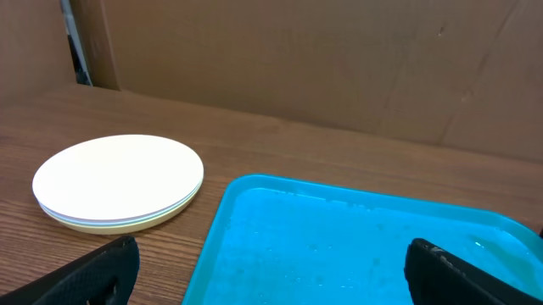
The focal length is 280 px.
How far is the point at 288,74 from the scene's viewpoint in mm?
569

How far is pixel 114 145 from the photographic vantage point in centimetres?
40.1

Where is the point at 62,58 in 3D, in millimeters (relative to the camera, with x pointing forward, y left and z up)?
(626, 485, 220)

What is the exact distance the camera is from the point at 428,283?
3.25 inches

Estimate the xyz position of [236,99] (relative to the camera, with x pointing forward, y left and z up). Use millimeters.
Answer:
(622, 83, 121)

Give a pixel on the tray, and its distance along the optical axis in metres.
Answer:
(339, 246), 0.316 metres

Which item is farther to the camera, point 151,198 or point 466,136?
point 466,136

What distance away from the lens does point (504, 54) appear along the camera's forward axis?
49.4cm

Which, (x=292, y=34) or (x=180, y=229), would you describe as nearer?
(x=180, y=229)

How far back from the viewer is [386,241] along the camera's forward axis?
1.086ft

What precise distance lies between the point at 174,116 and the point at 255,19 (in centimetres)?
24.8

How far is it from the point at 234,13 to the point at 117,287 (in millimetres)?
544

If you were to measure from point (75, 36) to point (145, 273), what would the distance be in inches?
25.51

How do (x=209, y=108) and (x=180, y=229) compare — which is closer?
(x=180, y=229)

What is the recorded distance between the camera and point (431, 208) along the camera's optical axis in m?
0.386

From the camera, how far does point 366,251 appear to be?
1.029ft

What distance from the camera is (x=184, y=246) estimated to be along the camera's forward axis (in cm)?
29.0

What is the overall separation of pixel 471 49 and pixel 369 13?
0.653 ft
